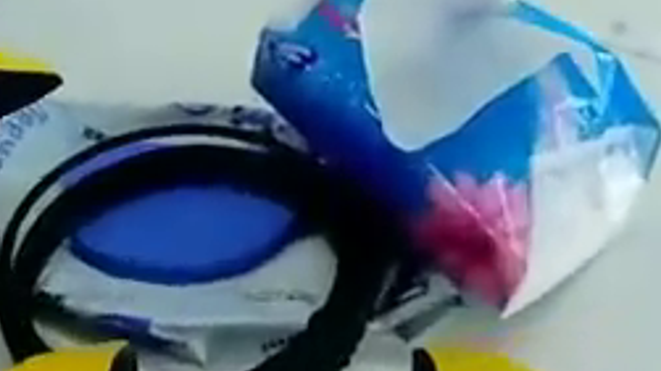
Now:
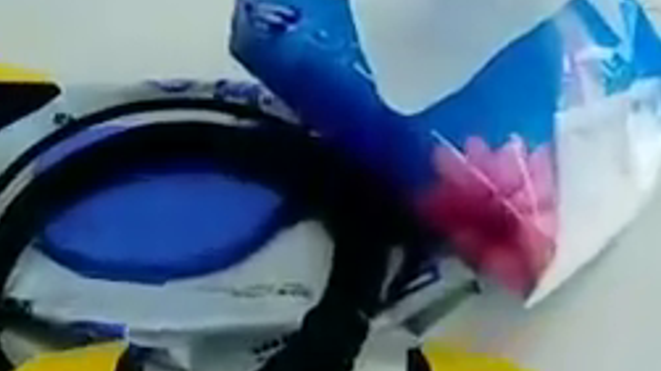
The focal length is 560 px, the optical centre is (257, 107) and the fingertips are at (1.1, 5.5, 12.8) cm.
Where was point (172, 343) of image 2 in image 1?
[191, 336]
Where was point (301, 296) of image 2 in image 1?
[307, 300]
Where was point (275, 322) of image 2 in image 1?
[282, 323]
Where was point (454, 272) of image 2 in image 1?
[440, 287]
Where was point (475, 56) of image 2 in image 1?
[470, 102]
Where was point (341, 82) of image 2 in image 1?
[350, 119]
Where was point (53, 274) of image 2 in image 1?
[83, 273]
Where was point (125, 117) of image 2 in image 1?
[150, 138]
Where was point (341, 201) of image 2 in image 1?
[344, 221]
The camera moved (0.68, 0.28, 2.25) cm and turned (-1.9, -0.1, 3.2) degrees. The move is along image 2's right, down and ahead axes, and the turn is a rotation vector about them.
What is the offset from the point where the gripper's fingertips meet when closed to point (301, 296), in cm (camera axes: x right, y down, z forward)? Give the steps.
Same point in image 1: (307, 300)
Lens distortion: too large to triangulate
Depth ≈ 14.5 cm
Right of the camera ≈ 1.2 cm
Down from the camera ≈ 5.1 cm
Offset = (right, down, depth) - fingertips = (1.2, 5.1, 14.5) - (1.1, 5.5, 12.8) = (0.1, -0.4, 1.7) cm
Between the fingers? no
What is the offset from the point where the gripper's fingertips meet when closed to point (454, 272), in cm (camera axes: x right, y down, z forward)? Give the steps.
Same point in image 1: (440, 287)
Lens distortion: too large to triangulate
Depth ≈ 13.4 cm
Right of the camera ≈ 5.1 cm
Down from the camera ≈ 4.3 cm
Offset = (right, down, depth) - fingertips = (5.1, 4.3, 13.4) - (1.1, 5.5, 12.8) = (4.0, -1.2, 0.6) cm
Between the fingers? maybe
